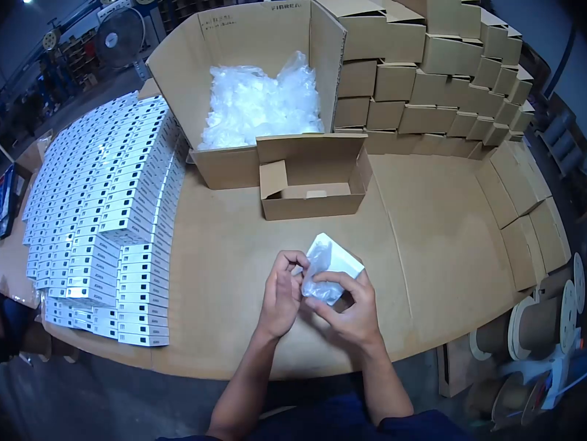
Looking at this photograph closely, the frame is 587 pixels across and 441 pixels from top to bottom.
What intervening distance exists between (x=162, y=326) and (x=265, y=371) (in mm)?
255

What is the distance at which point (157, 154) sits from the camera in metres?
0.437

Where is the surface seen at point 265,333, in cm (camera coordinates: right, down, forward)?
(-3.8, 15.9, 29.0)

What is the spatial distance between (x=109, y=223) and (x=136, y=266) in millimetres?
110

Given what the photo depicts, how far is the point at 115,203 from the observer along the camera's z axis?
1.147 feet

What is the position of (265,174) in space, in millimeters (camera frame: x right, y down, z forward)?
(-56, -95, 458)

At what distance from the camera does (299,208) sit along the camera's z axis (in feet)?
1.642

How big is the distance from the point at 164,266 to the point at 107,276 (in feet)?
0.472

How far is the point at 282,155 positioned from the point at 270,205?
0.380 feet

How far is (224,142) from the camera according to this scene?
45.5 cm

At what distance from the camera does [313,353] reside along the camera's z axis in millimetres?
396

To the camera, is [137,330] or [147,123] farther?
[147,123]

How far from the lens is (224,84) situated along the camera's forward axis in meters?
0.484

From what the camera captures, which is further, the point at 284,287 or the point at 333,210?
the point at 333,210

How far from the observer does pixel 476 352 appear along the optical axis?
0.903 metres

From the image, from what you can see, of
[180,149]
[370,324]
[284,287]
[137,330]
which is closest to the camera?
[284,287]

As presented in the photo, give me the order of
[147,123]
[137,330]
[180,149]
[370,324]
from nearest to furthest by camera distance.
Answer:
1. [370,324]
2. [137,330]
3. [147,123]
4. [180,149]

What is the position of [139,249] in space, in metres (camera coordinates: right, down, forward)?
(-0.328, 0.062, 0.399)

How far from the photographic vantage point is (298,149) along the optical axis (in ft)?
1.483

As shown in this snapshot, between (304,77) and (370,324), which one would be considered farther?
(304,77)

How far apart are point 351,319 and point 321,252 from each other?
0.107 m

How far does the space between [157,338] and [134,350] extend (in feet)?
0.423

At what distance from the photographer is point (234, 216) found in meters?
0.541
